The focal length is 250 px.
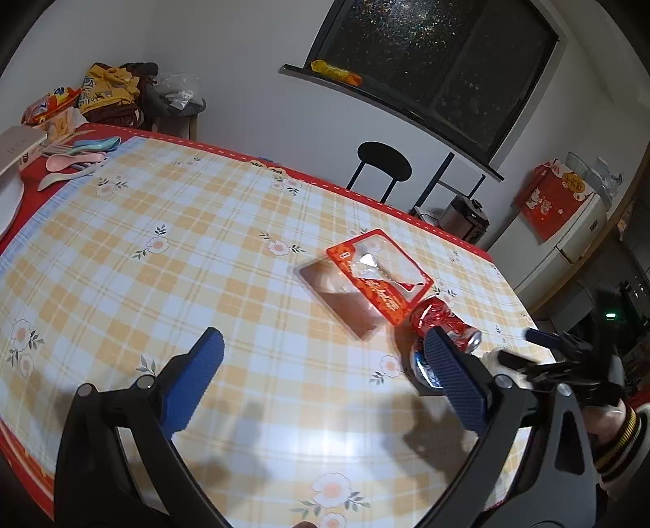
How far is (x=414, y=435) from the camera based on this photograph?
221mm

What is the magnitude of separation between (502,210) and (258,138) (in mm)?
1850

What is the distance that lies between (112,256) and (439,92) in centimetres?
161.9

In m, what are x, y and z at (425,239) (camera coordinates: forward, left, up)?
(0.550, -0.232, 0.048)

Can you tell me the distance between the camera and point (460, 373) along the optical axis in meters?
0.08

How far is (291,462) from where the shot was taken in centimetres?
16.8

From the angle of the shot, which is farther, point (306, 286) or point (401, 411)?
point (306, 286)

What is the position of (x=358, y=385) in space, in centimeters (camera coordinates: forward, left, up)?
(25.0, -3.6, -13.7)

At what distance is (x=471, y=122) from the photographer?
1268 mm

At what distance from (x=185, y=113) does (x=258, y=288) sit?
0.91 m

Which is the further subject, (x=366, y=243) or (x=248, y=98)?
(x=248, y=98)

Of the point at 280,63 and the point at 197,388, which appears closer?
the point at 197,388

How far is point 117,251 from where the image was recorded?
0.23 meters

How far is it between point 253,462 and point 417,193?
1604 millimetres

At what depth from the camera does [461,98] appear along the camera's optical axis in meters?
1.15

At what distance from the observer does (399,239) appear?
0.50 m

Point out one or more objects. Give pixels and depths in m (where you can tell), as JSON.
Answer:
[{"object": "checked tablecloth", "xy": [203, 264], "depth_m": 0.280}, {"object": "fridge", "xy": [568, 239]}, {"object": "white box", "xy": [18, 146]}, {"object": "cooker", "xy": [464, 217], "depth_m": 1.217}, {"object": "black stool", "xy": [384, 161], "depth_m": 0.978}, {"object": "crushed red can", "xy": [440, 321]}]

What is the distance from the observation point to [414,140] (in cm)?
122.1
